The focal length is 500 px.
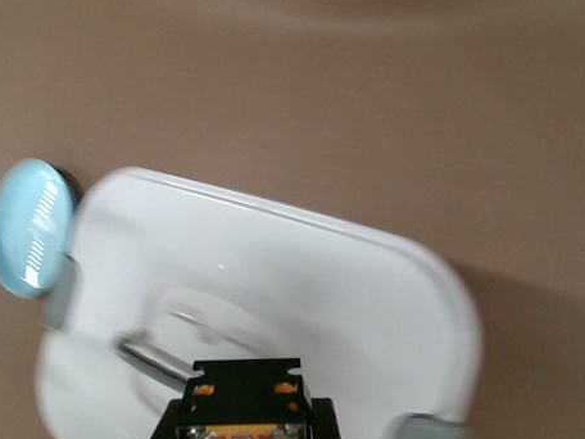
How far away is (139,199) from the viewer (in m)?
0.387

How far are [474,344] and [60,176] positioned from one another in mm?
583

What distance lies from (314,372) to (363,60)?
30.8 centimetres

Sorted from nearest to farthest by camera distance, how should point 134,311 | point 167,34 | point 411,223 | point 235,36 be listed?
point 134,311 → point 411,223 → point 235,36 → point 167,34

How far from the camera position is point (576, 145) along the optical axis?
0.382 meters

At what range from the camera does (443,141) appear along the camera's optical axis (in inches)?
16.99

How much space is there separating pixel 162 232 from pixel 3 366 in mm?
502

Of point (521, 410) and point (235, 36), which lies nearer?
point (521, 410)

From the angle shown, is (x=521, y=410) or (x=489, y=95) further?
(x=489, y=95)

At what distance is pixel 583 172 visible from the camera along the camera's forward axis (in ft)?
1.238

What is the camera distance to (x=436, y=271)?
273 millimetres

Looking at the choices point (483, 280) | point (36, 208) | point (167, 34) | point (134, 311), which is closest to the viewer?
point (134, 311)

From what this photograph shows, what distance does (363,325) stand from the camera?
0.283 meters

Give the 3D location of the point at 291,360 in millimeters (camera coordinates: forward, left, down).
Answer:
(153, 0, 44)

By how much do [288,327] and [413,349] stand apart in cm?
8.0

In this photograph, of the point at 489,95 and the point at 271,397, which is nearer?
the point at 271,397

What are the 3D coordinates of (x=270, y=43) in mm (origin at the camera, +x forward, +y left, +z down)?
(534, 24, -186)

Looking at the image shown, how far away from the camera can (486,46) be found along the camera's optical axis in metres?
0.425

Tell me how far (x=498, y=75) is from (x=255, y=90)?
0.241m

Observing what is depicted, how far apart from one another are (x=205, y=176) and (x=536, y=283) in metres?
0.346

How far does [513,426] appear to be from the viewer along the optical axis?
1.231ft

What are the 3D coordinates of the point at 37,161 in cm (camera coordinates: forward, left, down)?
(68.6, 35.5, -8.1)

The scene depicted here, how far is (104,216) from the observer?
0.401 meters
